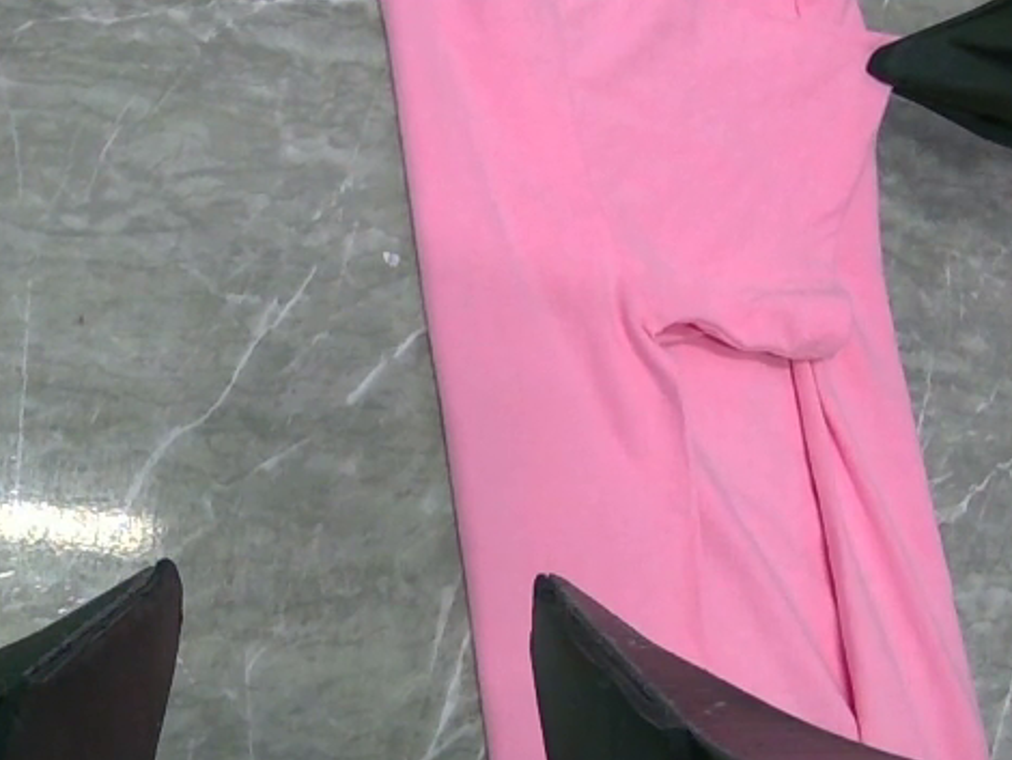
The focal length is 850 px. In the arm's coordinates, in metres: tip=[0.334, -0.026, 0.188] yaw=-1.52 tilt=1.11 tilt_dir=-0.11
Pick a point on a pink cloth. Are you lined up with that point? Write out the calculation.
Pink cloth: at (640, 141)
Spot straight below the gripper: (225, 627)
Error right in the picture ≈ 0.180 m
Error up in the picture ≈ 0.229 m
Picture right, in the arm's axes = (cos(yaw), sin(yaw)) = (cos(-1.52), sin(-1.52)) = (0.051, -0.999)
Picture up, in the arm's axes = (-sin(yaw), cos(yaw)) = (0.999, 0.051)
Move = error right × picture right + error up × picture up = 0.180 × (0.051, -0.999) + 0.229 × (0.999, 0.051) = (0.238, -0.168) m
Goal = tip + move = (0.334, -0.026) + (0.238, -0.168) = (0.572, -0.194) m
Length of the move = √(0.238² + (-0.168)²) = 0.291 m
Lined up (within 0.02 m)? 0.291 ≥ 0.02, so no
